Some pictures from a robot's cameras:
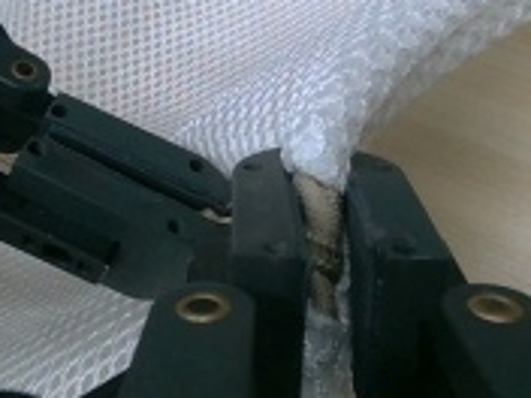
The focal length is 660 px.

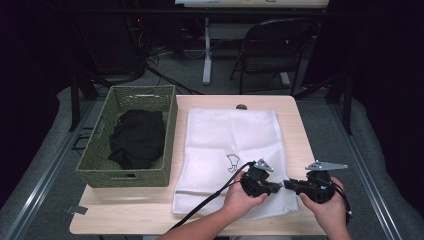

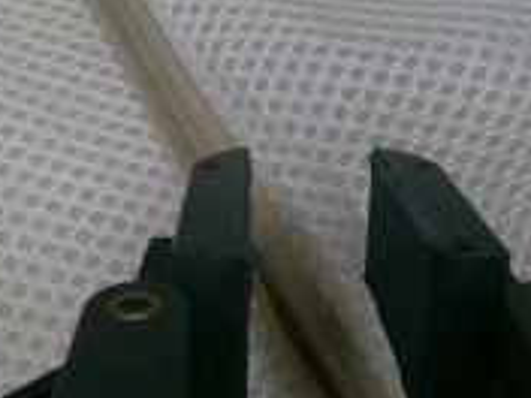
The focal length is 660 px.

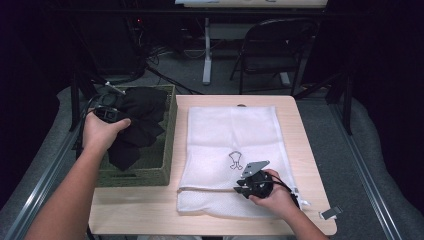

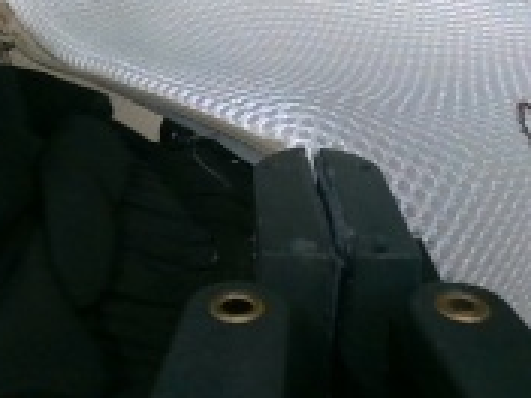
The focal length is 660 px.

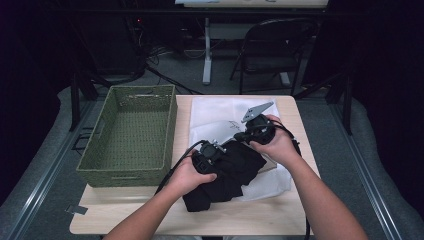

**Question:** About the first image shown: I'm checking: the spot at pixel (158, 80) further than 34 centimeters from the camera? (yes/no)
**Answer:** no

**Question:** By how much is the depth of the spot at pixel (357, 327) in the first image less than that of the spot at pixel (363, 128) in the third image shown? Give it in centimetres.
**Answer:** 2.9 centimeters

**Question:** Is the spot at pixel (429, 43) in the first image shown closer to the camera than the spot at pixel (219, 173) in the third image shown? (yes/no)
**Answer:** no

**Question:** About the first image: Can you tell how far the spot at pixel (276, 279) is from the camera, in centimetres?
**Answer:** 7.7 centimeters

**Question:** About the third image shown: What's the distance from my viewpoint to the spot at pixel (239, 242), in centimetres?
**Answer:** 7.7 centimeters

